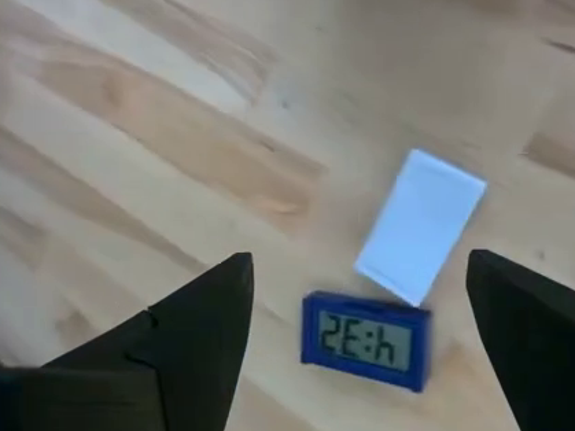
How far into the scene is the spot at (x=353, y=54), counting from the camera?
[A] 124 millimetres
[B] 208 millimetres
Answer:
[B] 208 millimetres
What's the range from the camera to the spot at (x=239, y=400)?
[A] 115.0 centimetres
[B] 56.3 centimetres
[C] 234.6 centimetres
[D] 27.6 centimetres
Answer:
[D] 27.6 centimetres
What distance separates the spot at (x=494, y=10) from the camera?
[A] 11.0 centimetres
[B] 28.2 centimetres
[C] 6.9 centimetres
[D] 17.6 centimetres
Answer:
[D] 17.6 centimetres
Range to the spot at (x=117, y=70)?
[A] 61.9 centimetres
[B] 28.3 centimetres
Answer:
[B] 28.3 centimetres
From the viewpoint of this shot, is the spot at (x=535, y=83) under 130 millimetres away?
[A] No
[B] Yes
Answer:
[A] No
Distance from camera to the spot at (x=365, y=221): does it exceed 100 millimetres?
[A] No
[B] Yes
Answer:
[B] Yes
